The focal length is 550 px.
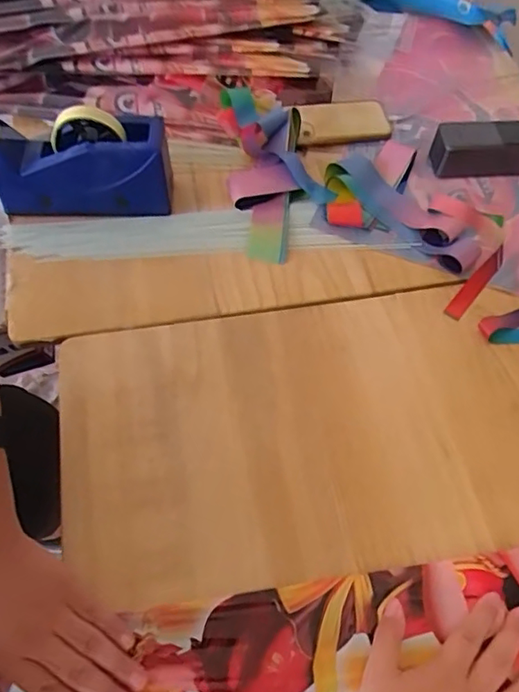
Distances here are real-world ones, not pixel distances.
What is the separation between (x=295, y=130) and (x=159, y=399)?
1.344 ft

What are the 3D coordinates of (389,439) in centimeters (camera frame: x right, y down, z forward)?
(13.0, 9.4, 55.4)

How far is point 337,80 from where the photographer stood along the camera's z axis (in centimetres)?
81.2

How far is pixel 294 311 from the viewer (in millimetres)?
629

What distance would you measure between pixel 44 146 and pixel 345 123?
398 millimetres

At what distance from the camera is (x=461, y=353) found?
61.1cm

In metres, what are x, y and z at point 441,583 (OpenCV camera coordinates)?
(0.157, 0.205, 0.472)

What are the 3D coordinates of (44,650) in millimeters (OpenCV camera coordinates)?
(-168, 237, 420)

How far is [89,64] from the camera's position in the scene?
0.758 metres

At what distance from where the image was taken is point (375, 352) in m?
0.612

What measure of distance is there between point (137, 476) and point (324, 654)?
225 mm

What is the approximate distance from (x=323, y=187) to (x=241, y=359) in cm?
27.2

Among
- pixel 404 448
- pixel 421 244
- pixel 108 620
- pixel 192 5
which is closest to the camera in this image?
pixel 108 620

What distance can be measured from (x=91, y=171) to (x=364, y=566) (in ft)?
1.661

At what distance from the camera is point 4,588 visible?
16.50 inches

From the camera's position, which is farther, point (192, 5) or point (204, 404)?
point (192, 5)

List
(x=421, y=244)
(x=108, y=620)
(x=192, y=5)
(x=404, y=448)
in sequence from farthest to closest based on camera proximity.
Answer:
(x=192, y=5) > (x=421, y=244) > (x=404, y=448) > (x=108, y=620)

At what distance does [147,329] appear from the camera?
1.980 ft

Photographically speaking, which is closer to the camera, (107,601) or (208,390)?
(107,601)

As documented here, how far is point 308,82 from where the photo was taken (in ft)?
2.588

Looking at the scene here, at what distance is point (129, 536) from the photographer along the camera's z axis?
0.488 meters

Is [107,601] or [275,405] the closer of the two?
[107,601]

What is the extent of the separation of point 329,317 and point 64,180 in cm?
34.3
